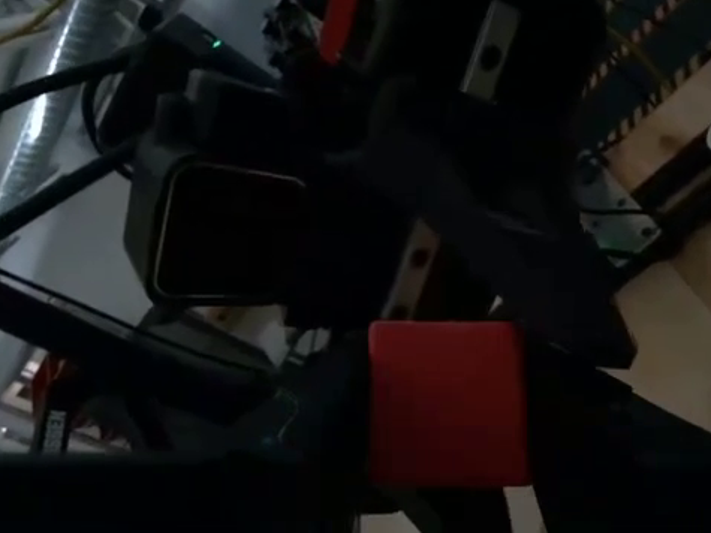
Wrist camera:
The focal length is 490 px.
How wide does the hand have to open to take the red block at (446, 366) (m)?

0.028 m.

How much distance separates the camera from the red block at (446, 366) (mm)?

93 mm.

